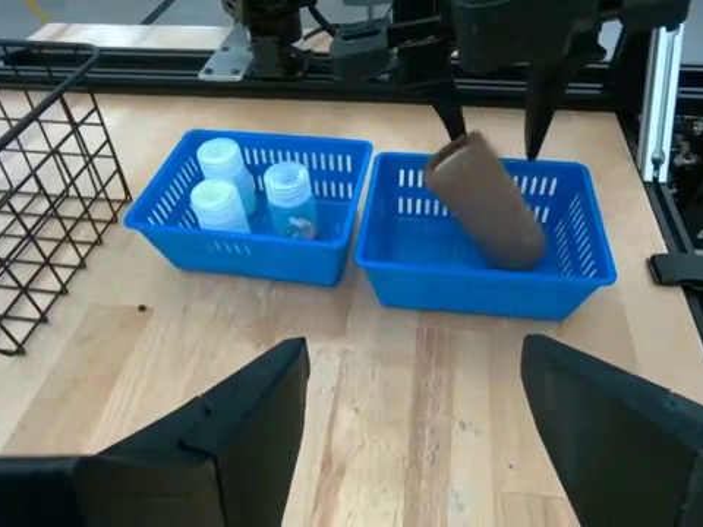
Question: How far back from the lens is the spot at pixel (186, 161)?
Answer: 0.379 m or so.

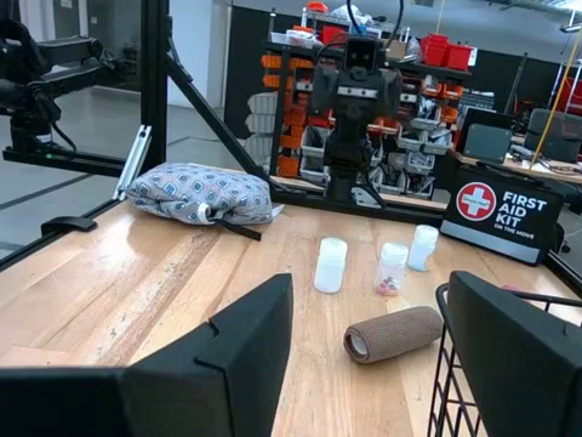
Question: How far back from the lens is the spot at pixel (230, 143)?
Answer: 0.742 m or so.

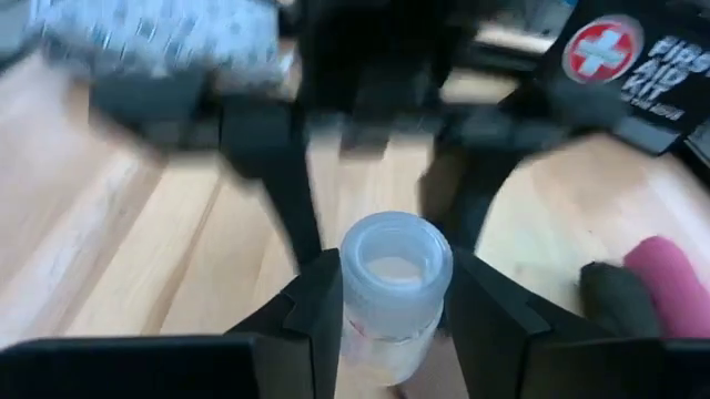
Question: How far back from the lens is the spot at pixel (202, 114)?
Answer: 0.109 m or so.

